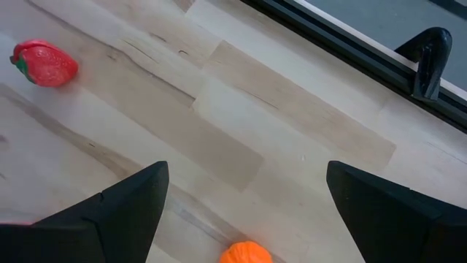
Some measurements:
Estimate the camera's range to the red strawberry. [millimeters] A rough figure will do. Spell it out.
Two hundred twenty-six millimetres.
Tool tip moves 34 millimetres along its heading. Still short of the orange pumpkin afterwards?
Yes.
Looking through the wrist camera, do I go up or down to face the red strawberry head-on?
Up.
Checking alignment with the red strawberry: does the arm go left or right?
Left.
